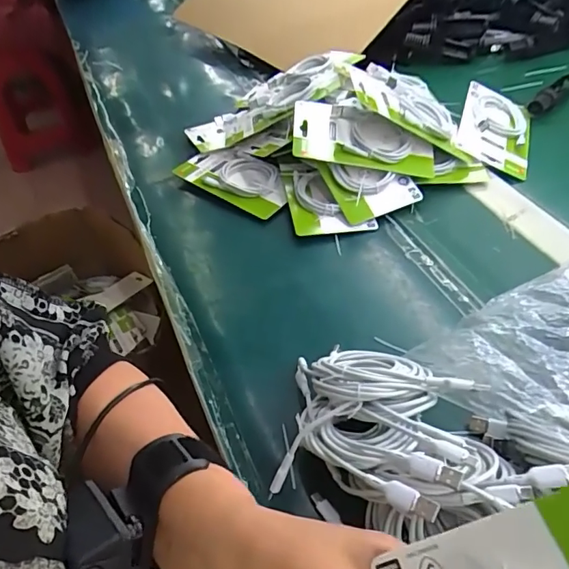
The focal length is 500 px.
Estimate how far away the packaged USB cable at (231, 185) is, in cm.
69.8
